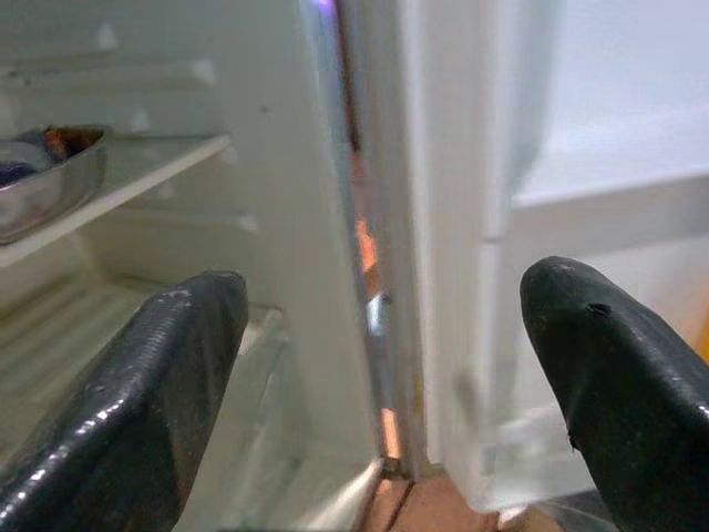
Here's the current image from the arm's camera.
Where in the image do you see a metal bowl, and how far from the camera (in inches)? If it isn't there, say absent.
(x=44, y=178), 9.6 inches
